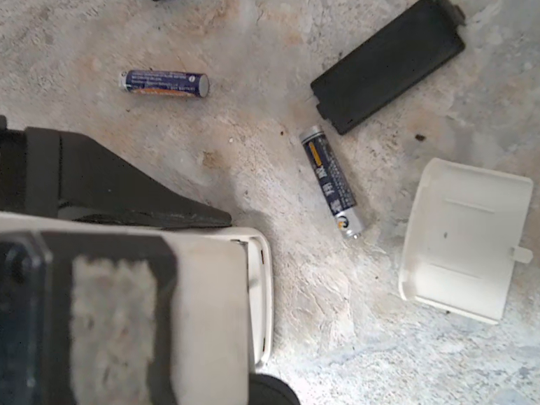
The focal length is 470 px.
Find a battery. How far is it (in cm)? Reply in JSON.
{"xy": [330, 176], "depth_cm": 18.1}
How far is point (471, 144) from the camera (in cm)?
17.0
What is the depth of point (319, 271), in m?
0.190
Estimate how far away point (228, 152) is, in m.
0.206
